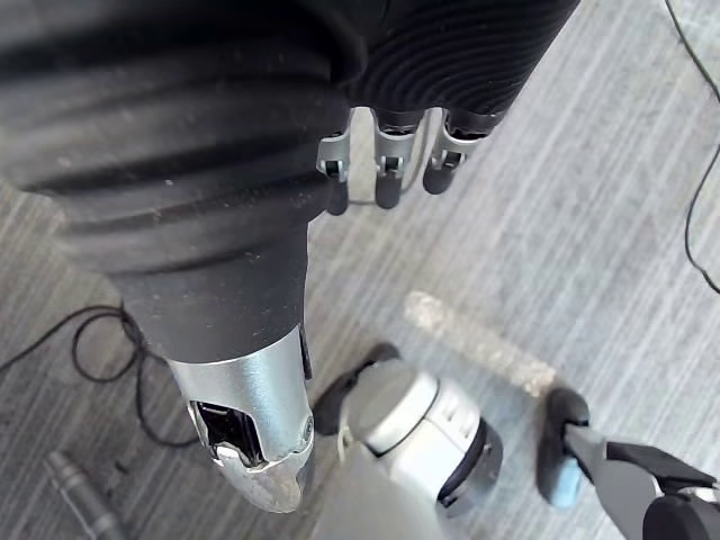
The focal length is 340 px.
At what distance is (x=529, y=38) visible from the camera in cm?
6.5

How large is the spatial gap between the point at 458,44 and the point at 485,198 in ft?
1.930

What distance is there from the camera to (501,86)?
8.1cm

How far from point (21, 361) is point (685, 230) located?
1197 mm

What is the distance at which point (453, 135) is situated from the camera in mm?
117

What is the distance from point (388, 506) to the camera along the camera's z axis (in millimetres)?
199

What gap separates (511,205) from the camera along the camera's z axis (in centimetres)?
60.2

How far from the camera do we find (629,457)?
0.392 m

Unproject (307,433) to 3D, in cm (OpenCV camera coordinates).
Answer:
(-1.1, 3.7, 8.3)

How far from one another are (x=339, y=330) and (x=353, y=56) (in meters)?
0.555

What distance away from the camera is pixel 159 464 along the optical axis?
0.591m

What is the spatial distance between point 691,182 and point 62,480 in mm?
1191

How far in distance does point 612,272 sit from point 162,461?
846 mm

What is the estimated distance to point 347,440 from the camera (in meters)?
0.238

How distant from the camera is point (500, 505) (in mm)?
577

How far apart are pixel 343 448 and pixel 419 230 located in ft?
1.430

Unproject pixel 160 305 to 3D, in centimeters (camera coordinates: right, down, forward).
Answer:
(-3.1, 0.4, 5.5)

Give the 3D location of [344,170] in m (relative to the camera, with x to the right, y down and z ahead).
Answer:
(-0.003, -0.047, 0.145)
